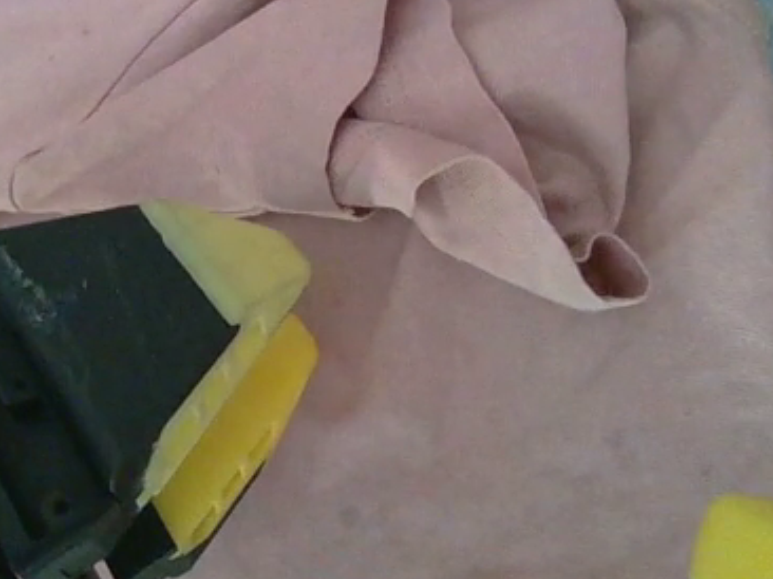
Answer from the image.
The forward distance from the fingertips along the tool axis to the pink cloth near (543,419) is 4.4 inches.
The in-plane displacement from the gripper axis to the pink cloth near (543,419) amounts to 2.9 inches right and 2.9 inches down.
